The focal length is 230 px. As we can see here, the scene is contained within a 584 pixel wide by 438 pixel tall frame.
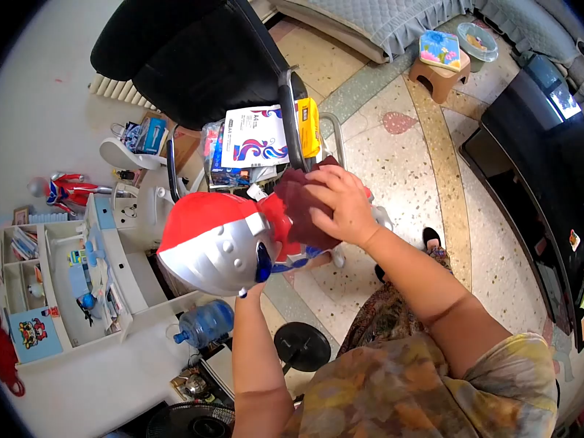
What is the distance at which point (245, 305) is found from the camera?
352 millimetres

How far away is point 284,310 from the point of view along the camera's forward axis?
1319mm

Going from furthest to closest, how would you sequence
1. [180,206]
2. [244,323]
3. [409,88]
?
[409,88]
[244,323]
[180,206]

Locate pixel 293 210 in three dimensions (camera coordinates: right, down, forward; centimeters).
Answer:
(0.2, -1.3, 33.6)

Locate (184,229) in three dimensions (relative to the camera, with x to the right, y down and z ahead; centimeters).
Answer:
(-11.7, 1.0, 22.4)

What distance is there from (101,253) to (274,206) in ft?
4.070

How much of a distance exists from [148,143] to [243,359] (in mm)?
1504

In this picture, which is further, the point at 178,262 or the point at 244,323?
the point at 244,323

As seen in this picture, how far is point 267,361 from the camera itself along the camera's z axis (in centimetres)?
29.9

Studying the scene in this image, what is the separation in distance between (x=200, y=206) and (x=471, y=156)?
116.4cm

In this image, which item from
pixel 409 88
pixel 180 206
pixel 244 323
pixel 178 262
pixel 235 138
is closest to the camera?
pixel 178 262

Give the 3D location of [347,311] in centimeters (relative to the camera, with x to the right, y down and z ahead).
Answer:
(31.7, 53.7, 119.4)

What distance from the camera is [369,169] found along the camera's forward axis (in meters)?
1.108

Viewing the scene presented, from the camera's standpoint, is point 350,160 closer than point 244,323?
No

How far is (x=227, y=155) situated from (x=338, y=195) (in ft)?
1.853

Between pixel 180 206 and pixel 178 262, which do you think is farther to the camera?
pixel 180 206

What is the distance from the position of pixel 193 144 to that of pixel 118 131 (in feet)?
2.198

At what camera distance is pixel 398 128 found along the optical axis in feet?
3.349

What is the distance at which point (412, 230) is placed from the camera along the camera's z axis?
1017 mm

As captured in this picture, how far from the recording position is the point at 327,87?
46.87 inches

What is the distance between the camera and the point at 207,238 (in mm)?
229

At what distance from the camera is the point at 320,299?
48.45 inches

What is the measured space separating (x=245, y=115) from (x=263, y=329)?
2.428ft
